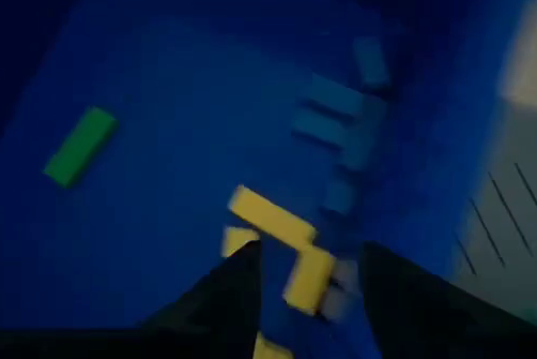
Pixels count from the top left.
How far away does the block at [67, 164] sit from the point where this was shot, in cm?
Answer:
It's 36.6 cm away.
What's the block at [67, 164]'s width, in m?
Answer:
My estimate is 0.033 m.
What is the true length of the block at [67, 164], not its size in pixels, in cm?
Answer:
I make the block at [67, 164] about 8.9 cm.
